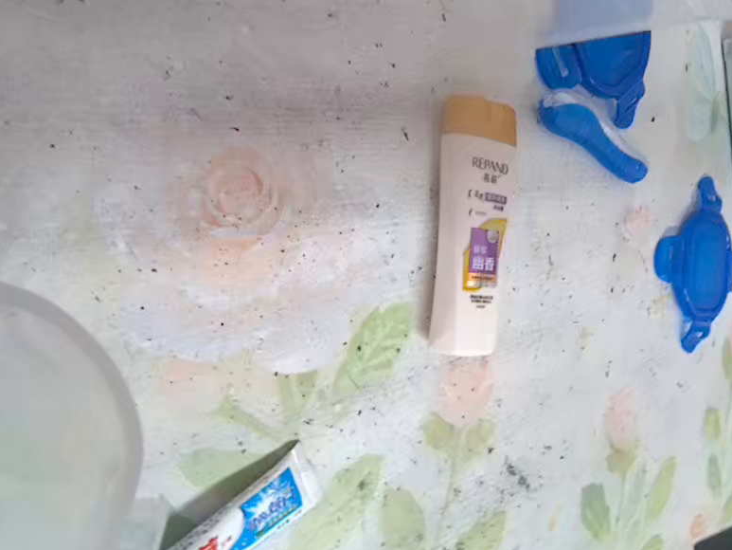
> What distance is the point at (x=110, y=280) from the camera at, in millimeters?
248 mm.
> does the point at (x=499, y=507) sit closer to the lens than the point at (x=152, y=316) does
No.
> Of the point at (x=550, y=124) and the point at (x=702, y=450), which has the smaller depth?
The point at (x=550, y=124).
